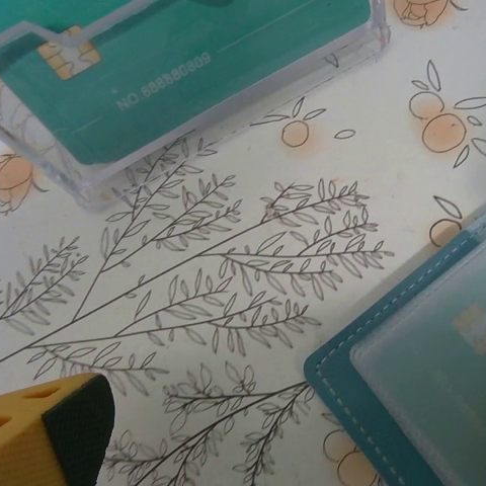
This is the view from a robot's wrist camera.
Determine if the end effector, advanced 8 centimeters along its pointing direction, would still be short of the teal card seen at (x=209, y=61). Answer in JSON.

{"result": false}

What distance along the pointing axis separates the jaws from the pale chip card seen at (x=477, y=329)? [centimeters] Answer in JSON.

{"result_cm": 1.1}

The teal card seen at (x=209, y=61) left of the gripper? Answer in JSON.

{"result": true}

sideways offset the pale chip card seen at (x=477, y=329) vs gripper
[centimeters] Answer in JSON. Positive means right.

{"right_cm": 4.3}

